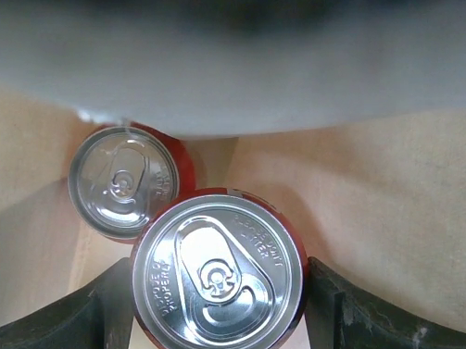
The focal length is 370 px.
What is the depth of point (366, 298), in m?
0.10
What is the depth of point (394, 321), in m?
0.08
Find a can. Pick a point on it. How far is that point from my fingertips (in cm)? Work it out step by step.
Where the fingertips would meet: at (219, 262), depth ≈ 15.0 cm
Can: at (245, 304), depth ≈ 12.2 cm
Ahead = object depth − fingertip depth = 12.2 − 15.0 = -2.8 cm
Right of the fingertips ≈ 0.9 cm
Down from the fingertips ≈ 1.1 cm
Straight-line distance = √(ahead² + right² + down²) = √((-2.8)² + 0.9² + 1.1²) = 3.1 cm
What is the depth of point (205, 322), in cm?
12.2
